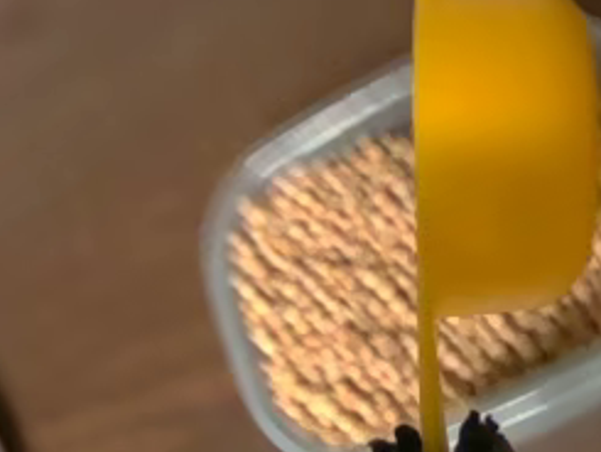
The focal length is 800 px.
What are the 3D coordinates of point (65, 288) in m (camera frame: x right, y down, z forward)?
(-0.109, 0.030, 0.397)

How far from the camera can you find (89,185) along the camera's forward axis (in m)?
0.406

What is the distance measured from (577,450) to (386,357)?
0.285ft

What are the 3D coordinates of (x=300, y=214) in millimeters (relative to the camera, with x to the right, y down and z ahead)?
(1, -4, 274)

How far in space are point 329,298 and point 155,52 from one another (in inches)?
7.82

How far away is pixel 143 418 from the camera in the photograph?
1.185 feet

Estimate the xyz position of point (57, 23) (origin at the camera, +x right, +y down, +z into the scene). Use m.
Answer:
(-0.126, -0.107, 0.443)

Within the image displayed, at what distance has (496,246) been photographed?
105 mm

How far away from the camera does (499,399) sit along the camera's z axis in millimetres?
229

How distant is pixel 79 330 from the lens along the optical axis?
38.7 centimetres

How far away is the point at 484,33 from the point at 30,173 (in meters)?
0.354

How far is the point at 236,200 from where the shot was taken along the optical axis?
0.913ft

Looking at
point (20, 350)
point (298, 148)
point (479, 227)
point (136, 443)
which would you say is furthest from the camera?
point (20, 350)

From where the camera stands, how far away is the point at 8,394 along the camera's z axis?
1.297 feet

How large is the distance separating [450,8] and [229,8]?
11.83 inches

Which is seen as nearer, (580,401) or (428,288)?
(428,288)

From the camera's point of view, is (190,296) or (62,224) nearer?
(190,296)

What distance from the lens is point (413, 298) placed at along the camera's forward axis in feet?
0.857

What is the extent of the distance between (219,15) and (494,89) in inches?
12.33

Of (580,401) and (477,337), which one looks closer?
(580,401)

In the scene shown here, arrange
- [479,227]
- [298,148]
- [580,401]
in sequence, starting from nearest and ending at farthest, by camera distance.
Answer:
[479,227], [580,401], [298,148]

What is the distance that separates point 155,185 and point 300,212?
0.134 metres

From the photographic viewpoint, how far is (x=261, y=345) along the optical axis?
26.3 centimetres
